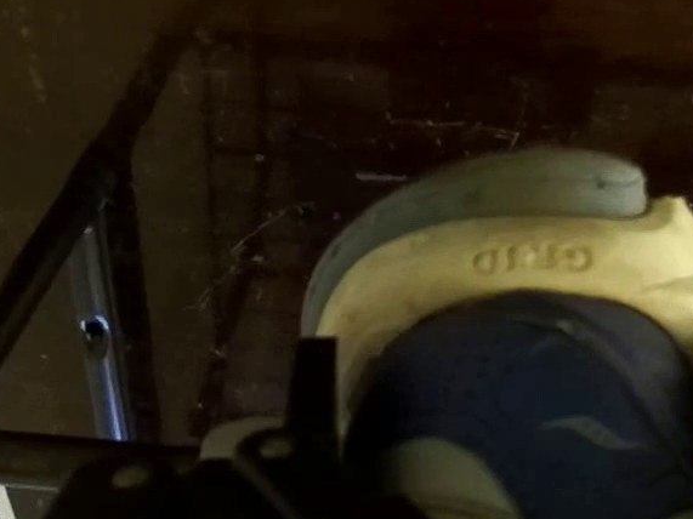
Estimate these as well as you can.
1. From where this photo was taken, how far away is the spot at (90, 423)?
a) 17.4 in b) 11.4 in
a)
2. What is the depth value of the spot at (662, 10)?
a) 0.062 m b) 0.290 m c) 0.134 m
b)
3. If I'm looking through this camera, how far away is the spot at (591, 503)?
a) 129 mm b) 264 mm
a)
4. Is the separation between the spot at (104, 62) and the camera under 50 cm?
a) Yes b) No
a)
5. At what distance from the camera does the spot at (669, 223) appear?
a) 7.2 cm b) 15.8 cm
b)
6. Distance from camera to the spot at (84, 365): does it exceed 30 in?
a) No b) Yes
a)
